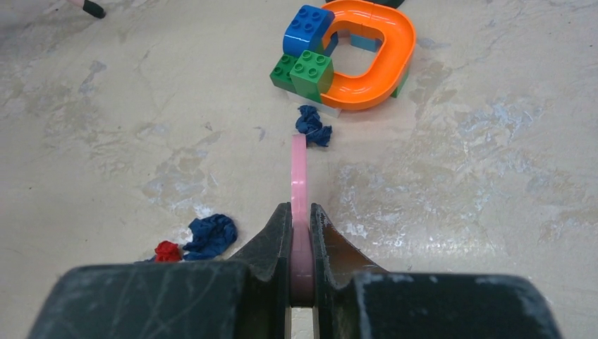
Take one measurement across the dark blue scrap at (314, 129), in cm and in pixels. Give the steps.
True size ≈ 4.6 cm
Endpoints: (300, 112), (327, 144)
Size in pixels = √((327 - 300)² + (144 - 112)²) = 42 px
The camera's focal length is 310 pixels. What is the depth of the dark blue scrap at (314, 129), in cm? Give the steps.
Distance = focal length × true size / size in pixels = 310 × 4.6 / 42 = 34.0 cm
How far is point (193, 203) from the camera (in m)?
0.342
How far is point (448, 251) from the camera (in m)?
0.273
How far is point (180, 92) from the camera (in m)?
0.402
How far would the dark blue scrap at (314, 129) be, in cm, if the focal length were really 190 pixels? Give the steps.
Distance = focal length × true size / size in pixels = 190 × 4.6 / 42 = 20.8 cm
